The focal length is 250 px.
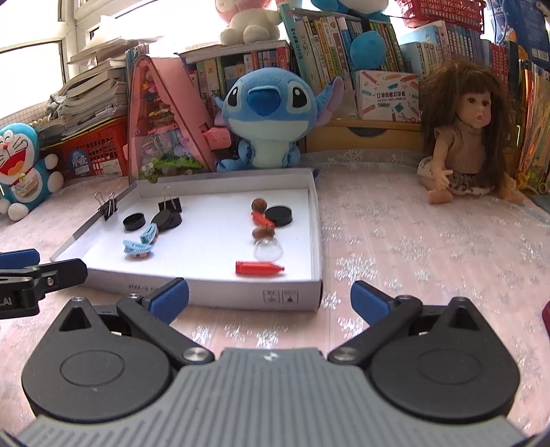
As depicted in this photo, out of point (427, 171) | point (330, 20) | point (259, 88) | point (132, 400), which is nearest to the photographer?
point (132, 400)

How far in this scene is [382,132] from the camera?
16.91 inches

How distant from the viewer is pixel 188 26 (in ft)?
1.699

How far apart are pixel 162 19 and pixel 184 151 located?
49.1 centimetres

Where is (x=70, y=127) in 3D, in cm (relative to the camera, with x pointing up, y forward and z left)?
(22.8, 46.0, 50.0)

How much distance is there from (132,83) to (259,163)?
25.3 cm

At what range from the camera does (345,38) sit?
0.406m

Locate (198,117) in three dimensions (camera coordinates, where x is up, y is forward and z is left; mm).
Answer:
(177, 410, 128)

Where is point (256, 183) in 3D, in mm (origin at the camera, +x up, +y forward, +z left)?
(54, 380, 22)

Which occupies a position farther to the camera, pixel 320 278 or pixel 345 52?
pixel 345 52

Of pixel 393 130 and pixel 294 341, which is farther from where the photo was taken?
pixel 393 130

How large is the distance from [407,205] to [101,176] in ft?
2.110

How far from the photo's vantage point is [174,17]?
0.509 meters

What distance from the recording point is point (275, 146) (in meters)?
0.376

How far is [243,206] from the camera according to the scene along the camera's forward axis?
0.350 m

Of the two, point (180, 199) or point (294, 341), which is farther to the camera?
point (180, 199)

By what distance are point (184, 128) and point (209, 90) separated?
154 millimetres

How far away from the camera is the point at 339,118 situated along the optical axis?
0.443 metres

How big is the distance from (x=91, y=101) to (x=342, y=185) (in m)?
0.558

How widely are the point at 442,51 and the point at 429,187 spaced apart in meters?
0.290

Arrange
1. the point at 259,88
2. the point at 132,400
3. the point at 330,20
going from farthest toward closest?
the point at 330,20, the point at 259,88, the point at 132,400

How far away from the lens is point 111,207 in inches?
13.22

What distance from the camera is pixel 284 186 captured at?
380 mm
